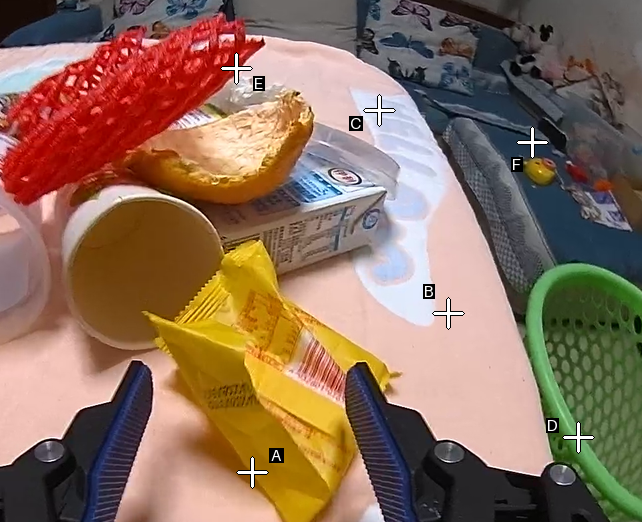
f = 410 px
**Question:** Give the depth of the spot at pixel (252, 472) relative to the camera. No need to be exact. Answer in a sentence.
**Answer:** The photo places the spot at pixel (252, 472) at a depth of 13 cm.

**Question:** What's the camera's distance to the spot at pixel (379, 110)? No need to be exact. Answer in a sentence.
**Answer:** The spot at pixel (379, 110) lies at roughly 45 cm from the camera.

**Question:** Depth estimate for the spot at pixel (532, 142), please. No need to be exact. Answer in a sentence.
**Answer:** By my estimate, the spot at pixel (532, 142) is 149 cm from the camera.

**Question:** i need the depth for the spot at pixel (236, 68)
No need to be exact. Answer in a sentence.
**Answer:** The camera sees the spot at pixel (236, 68) at a depth of 15 cm.

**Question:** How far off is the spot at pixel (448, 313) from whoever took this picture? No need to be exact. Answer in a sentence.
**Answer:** The depth of the spot at pixel (448, 313) is 23 cm.

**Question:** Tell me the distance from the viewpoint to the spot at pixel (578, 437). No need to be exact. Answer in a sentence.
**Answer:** Measured from the camera, the spot at pixel (578, 437) is 21 cm away.

